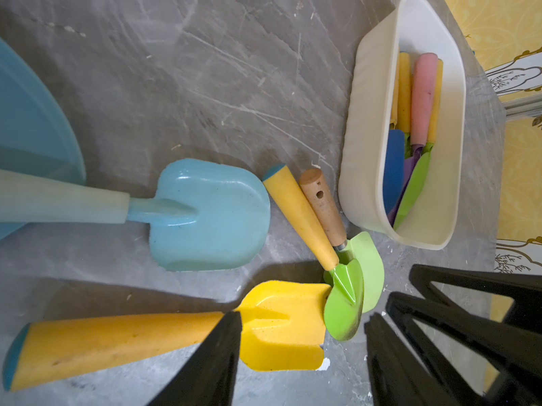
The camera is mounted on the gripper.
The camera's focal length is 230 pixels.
Query: Along the gripper's pointing direction, how far is the fingertip plane from the blue shovel at pixel (205, 213)?
1: 159 millimeters
2: 25 millimeters
3: 47 millimeters
4: 86 millimeters
Result: 4
Query: Which way and how far, on each of its three axes, should the hand travel to reach the yellow shovel at pixel (65, 348)?
1: 109 millimeters right; 19 millimeters down; 2 millimeters forward
2: 109 millimeters left; 19 millimeters down; 2 millimeters forward
Result: 2
Query: Checking alignment with the blue shovel at pixel (205, 213): does the arm go left or right?
1: left
2: right
Result: 1
